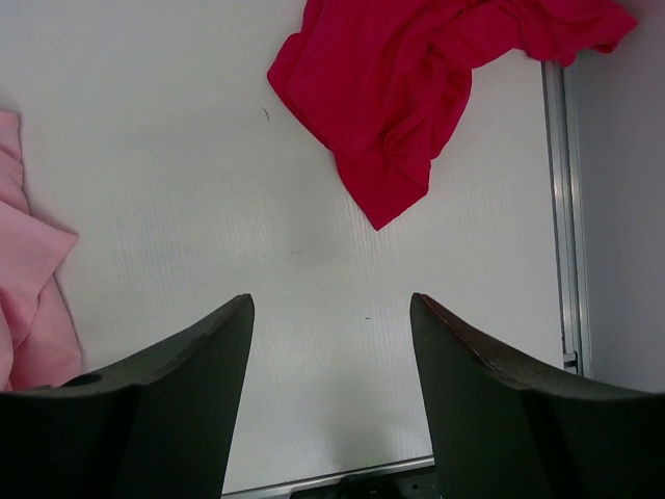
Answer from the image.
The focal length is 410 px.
For this image, determine the depth of the point @ [416, 84].
0.375m
The spot at [420, 284]: less than 0.3m from camera? Reply YES or NO.
NO
Which lies at the greater depth: the spot at [592, 371] or the spot at [373, 241]?
the spot at [592, 371]
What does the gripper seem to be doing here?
Probably picking up or sorting cloths.
distance from camera to the spot at [573, 370]?
0.494m
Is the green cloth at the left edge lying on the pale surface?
There's a cloth there, but it's pink.
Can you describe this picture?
A dark two-fingered gripper is held over a pale flat surface with a crumpled red cloth near the top and a pink cloth at the left edge.
